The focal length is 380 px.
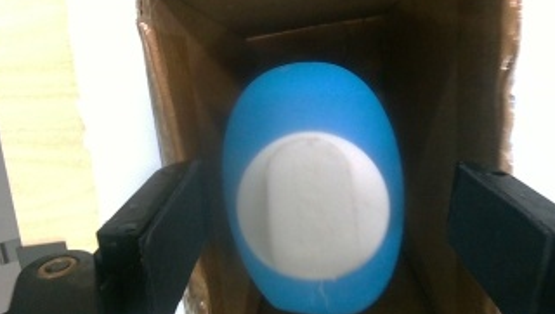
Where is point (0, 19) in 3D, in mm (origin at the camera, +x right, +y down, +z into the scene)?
(-221, -110, 307)

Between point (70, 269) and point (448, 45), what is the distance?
5.18 inches

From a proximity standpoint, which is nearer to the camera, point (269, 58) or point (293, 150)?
point (293, 150)

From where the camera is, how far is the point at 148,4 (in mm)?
104

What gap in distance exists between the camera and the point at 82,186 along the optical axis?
31.8 centimetres

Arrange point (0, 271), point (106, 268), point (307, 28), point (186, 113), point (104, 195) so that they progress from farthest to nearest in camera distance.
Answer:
point (0, 271), point (104, 195), point (307, 28), point (186, 113), point (106, 268)

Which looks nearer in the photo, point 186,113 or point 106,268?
point 106,268

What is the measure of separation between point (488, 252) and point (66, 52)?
1.063 feet

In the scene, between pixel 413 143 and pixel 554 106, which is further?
pixel 554 106

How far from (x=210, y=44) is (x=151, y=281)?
0.115 metres

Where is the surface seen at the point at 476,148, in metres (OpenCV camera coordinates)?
(0.059, -0.003, 0.109)

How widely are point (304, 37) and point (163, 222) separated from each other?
0.206 metres

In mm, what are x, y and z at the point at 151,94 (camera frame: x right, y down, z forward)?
(-37, -18, 112)

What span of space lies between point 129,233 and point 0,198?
121.0 cm

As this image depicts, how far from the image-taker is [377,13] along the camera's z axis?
0.743 ft

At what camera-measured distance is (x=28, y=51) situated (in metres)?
0.307

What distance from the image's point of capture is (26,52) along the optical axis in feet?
1.009

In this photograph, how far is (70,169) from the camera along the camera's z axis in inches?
12.50

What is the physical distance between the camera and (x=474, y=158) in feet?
0.348

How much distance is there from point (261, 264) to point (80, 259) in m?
0.040

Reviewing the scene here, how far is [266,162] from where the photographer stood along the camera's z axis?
76mm

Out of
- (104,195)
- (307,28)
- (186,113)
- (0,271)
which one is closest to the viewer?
(186,113)

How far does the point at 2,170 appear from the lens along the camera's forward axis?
1021 mm
